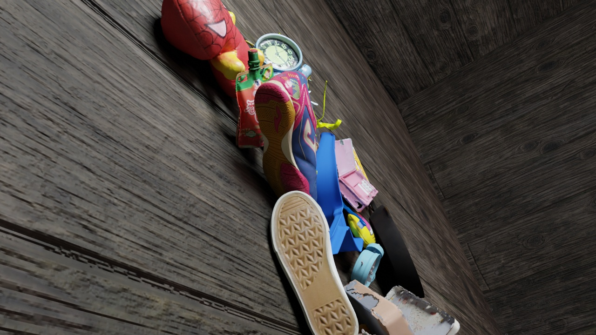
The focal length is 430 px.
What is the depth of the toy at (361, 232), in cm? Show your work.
Edges: (348, 213), (366, 246)
Real span across the line of sight ~ 8.6 cm
Span in the image = sqrt((366 - 348)**2 + (246 - 213)**2) = 38 px
Depth = focal length * real span / span in the image = 430 * 8.6 / 38 = 97.3 cm
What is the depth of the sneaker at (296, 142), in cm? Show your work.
Edges: (297, 71), (315, 199)
Real span across the line of sight ~ 20.5 cm
Span in the image = sqrt((315 - 297)**2 + (199 - 71)**2) = 129 px
Depth = focal length * real span / span in the image = 430 * 20.5 / 129 = 68.3 cm
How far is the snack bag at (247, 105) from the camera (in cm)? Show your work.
Edges: (258, 49), (244, 148)
Real span across the line of sight ~ 15.6 cm
Span in the image = sqrt((258 - 244)**2 + (148 - 49)**2) = 100 px
Depth = focal length * real span / span in the image = 430 * 15.6 / 100 = 67.1 cm
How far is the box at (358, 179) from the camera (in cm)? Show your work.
Edges: (335, 141), (368, 205)
Real span across the line of sight ~ 18.0 cm
Span in the image = sqrt((368 - 335)**2 + (205 - 141)**2) = 72 px
Depth = focal length * real span / span in the image = 430 * 18.0 / 72 = 107.5 cm
